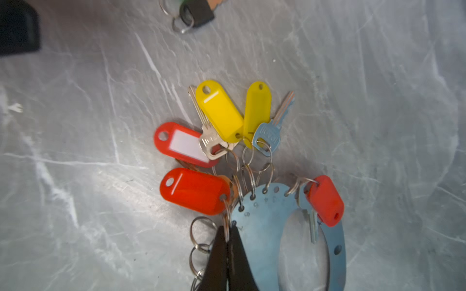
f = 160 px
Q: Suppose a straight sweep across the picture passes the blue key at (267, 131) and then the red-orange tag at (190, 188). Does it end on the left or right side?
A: Left
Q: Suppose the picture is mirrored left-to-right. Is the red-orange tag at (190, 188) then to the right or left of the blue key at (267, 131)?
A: Right
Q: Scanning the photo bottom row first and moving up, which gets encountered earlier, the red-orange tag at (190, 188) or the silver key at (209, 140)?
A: The red-orange tag
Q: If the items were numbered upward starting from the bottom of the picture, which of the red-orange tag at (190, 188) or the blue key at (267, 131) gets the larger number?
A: The blue key
